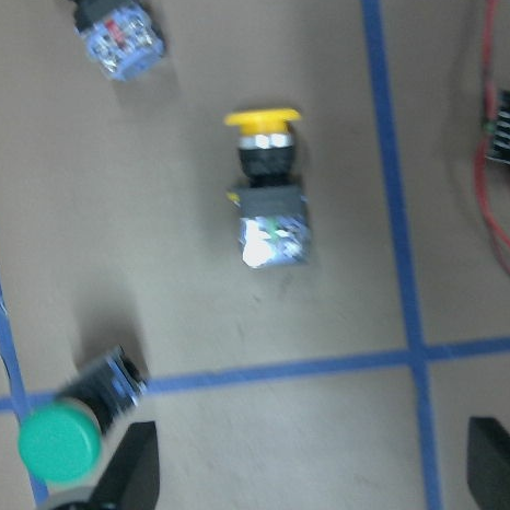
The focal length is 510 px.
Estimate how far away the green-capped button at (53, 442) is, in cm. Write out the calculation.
True size ~ 3.6 cm
Endpoints: (19, 442), (100, 442)
Size in pixels = 100 - 19 = 81 px
Distance = focal length * true size / size in pixels = 510 * 3.6 / 81 = 22.7 cm
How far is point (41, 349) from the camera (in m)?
0.305
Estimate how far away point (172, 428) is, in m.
0.310
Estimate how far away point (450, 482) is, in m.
0.309
